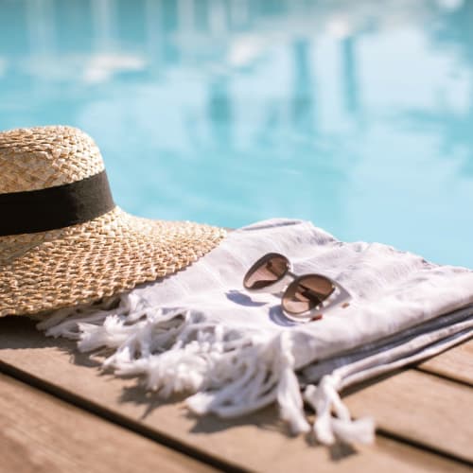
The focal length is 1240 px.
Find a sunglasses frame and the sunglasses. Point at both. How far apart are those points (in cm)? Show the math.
Sunglasses frame: pixel (294, 280), depth ≈ 151.7 cm
Sunglasses: pixel (295, 288), depth ≈ 151.4 cm
Offset across the image ≈ 0.9 cm
Depth offset = 151.7 − 151.4 = 0.3 cm
Total distance = √(offset across the image² + depth offset²) = √(0.9² + 0.3²) = 0.9 cm
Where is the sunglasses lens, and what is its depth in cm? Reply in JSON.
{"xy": [306, 293], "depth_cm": 150.8}
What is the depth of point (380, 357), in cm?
141.8
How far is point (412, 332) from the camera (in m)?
1.487
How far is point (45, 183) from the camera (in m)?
1.686
